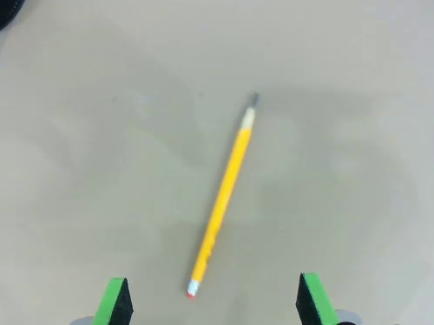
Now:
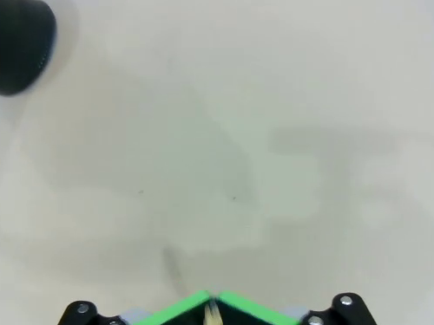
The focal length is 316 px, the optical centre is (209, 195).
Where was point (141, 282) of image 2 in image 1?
[119, 192]
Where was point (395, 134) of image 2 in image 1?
[348, 32]
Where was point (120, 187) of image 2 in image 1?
[93, 102]
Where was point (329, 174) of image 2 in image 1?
[288, 69]
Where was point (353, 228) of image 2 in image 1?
[318, 119]
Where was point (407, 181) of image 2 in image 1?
[365, 75]
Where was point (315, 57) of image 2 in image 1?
out of view
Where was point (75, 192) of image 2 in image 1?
[52, 115]
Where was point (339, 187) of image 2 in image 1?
[299, 81]
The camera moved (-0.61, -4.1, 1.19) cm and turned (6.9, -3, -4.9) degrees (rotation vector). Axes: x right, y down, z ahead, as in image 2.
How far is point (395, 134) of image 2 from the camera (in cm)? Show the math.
Match in image 1: (348, 32)
Lens distortion: too large to triangulate
Estimated depth: about 17.4 cm
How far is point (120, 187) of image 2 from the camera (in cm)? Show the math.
Match in image 1: (93, 102)
Lens distortion: too large to triangulate
Estimated depth: about 20.3 cm
